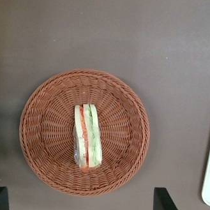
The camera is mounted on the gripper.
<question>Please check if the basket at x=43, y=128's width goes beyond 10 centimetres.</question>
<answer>Yes</answer>
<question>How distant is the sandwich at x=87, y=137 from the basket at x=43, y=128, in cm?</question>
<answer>14.0</answer>
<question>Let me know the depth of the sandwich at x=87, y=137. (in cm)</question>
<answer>51.6</answer>
